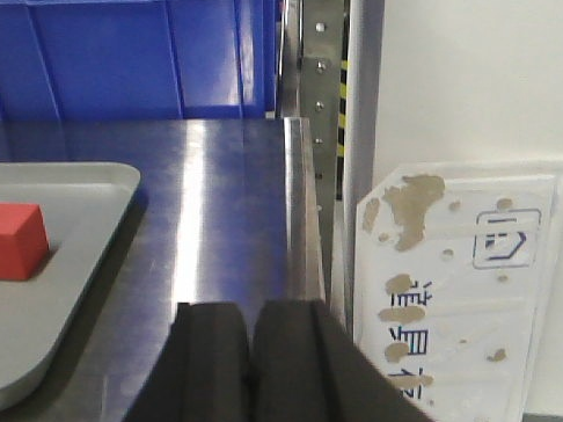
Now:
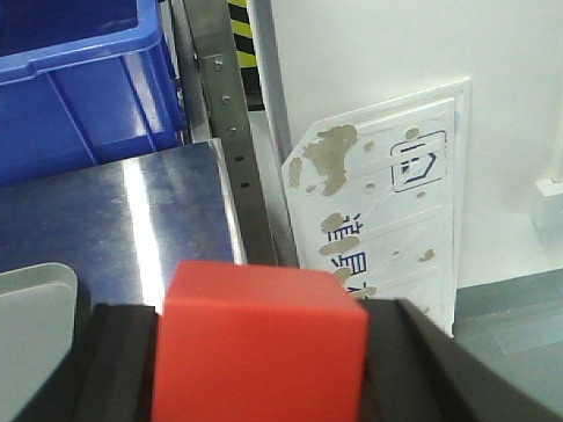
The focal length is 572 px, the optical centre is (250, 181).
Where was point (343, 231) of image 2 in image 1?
[409, 298]
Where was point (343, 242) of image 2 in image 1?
[406, 311]
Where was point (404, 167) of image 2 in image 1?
[489, 241]
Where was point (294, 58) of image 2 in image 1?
[395, 90]
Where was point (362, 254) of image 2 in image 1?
[424, 332]
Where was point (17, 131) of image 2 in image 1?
[119, 61]
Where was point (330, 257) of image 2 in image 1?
[389, 326]
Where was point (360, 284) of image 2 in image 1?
[416, 369]
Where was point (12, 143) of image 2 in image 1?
[110, 73]
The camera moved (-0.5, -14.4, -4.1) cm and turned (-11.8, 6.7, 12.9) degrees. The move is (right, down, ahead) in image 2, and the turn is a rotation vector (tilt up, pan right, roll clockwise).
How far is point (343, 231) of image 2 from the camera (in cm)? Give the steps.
Match in image 1: (409, 298)
Lens distortion: small
Corrected for the turn = (409, 298) rotated by (11.8, -6.7, -12.9) degrees = (346, 149)
Disparity in y = 149 - 231 = -82 px
Pixels from centre = 149 - 181 = -32 px
Depth = (focal length × move down - pixels from centre × move ahead) / disparity = (572 × (-14.4) - (-32) × (-4.1)) / (-82) = (-8236.8 - 131.2) / (-82) = -8368 / (-82) = 102.0 cm
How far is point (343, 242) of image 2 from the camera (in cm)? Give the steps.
Match in image 1: (406, 311)
Lens distortion: small
Corrected for the turn = (406, 311) rotated by (11.8, -6.7, -12.9) degrees = (345, 161)
Disparity in y = 161 - 242 = -81 px
Pixels from centre = 161 - 181 = -20 px
Depth = (focal length × move down - pixels from centre × move ahead) / disparity = (572 × (-14.4) - (-20) × (-4.1)) / (-81) = (-8236.8 - 82) / (-81) = -8318.8 / (-81) = 102.7 cm
